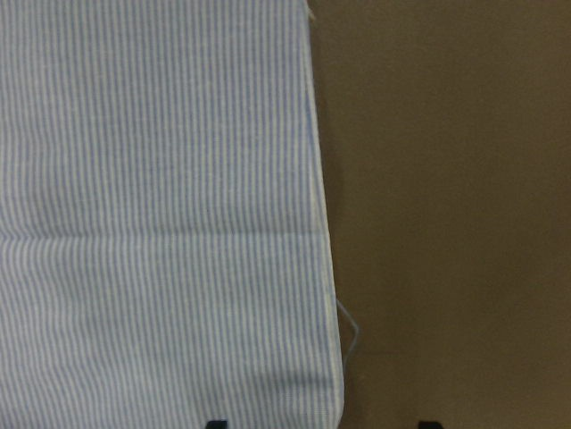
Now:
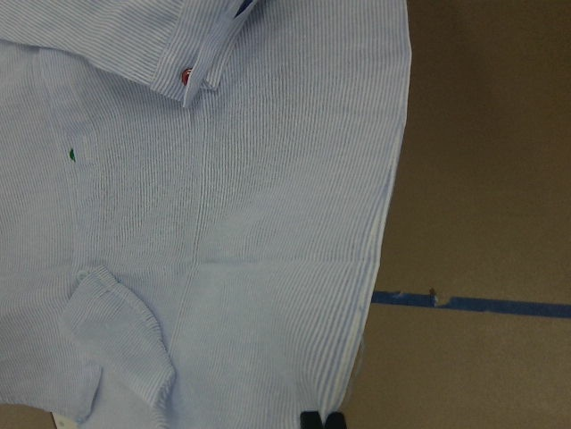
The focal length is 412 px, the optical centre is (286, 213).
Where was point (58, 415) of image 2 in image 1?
out of view
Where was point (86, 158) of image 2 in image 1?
out of view
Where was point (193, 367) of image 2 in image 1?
out of view
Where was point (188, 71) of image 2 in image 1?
out of view
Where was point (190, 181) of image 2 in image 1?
out of view
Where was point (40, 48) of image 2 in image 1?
out of view
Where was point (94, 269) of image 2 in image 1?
out of view
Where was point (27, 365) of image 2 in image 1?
out of view
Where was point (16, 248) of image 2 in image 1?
out of view
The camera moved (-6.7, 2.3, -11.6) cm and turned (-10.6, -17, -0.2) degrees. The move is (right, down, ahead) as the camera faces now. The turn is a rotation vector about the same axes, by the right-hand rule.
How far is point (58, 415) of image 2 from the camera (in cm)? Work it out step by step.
Match in image 1: out of view, so can't triangulate
Depth ≈ 33.9 cm
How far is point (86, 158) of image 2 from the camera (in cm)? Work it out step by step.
Match in image 1: out of view, so can't triangulate
Depth ≈ 32.8 cm
